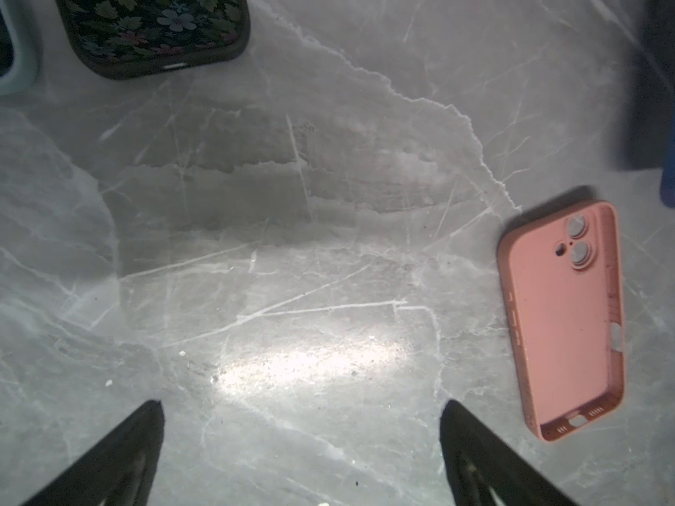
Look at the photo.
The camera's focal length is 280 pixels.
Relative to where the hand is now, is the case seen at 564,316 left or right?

right

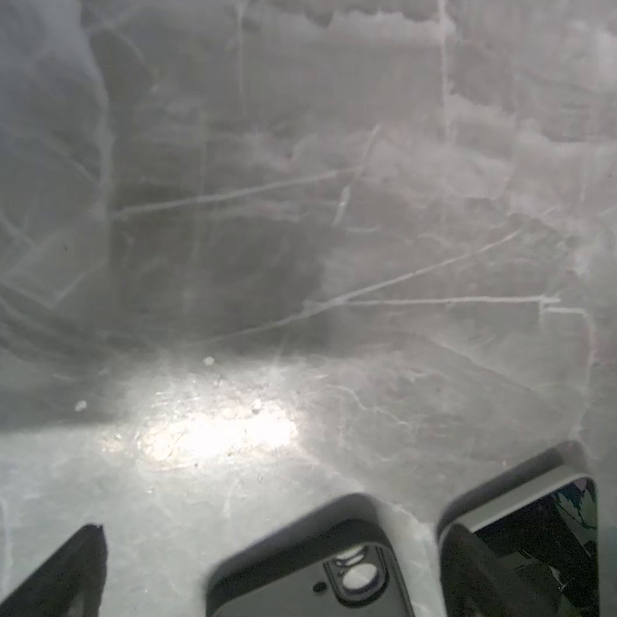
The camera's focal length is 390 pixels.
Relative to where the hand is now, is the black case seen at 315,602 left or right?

right

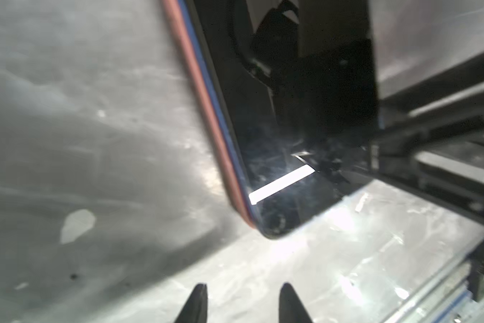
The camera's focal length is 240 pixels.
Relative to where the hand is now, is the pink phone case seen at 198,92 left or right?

left

